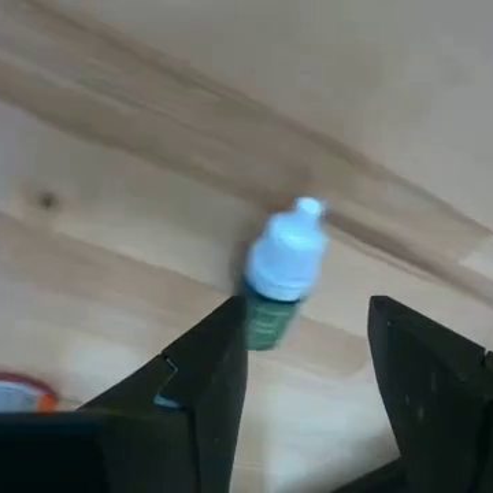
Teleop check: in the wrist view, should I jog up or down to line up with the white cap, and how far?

1.3 cm up

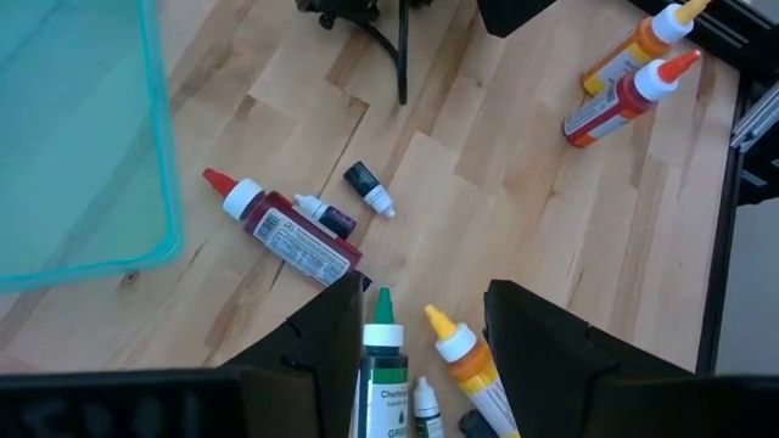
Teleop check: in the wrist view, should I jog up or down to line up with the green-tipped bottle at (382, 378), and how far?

12.3 cm down

